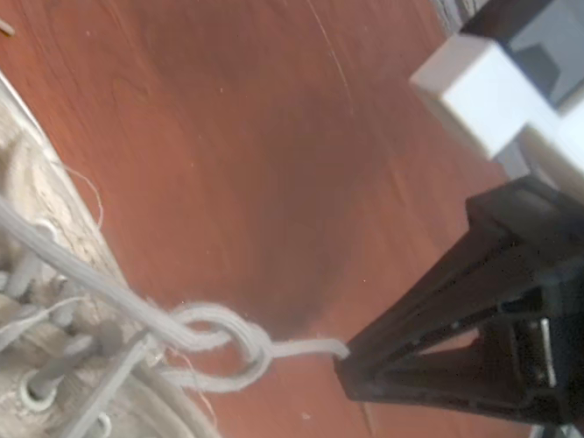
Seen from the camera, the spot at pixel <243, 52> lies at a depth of 34 cm.
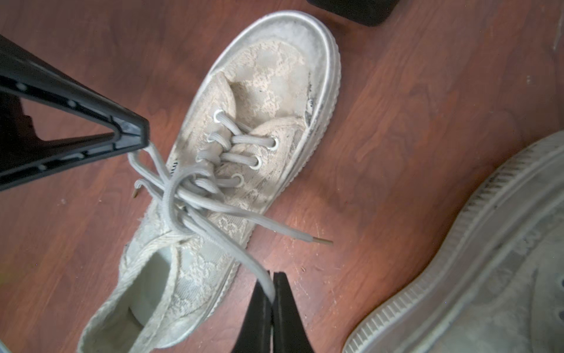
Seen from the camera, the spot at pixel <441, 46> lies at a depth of 16 cm.
